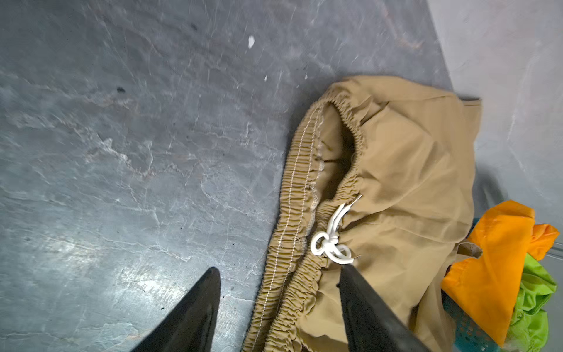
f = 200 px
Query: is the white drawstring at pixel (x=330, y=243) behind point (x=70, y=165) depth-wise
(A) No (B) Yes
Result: (B)
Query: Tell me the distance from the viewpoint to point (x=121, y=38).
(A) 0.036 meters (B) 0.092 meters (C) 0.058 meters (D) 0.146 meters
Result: (D)
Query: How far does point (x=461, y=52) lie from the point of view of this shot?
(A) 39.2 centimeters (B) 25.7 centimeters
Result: (A)
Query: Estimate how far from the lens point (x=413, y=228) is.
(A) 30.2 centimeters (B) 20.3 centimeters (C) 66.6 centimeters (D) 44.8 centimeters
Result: (A)
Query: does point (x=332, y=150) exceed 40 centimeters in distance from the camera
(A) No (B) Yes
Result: (A)
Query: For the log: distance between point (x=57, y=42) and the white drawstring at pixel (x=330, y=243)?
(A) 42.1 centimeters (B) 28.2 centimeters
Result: (B)
